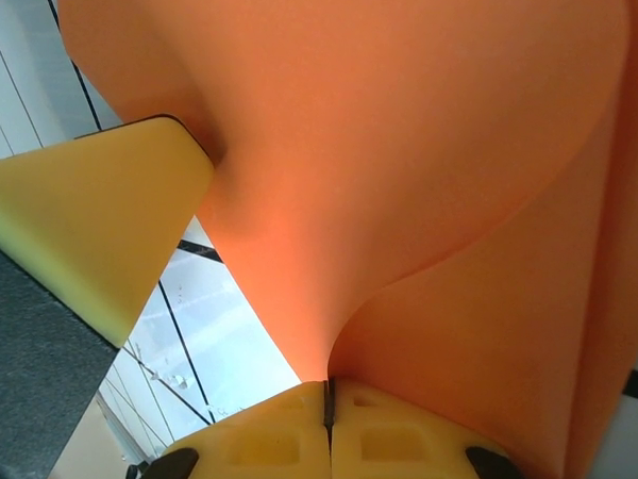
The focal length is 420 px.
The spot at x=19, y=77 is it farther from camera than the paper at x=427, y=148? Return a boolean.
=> true
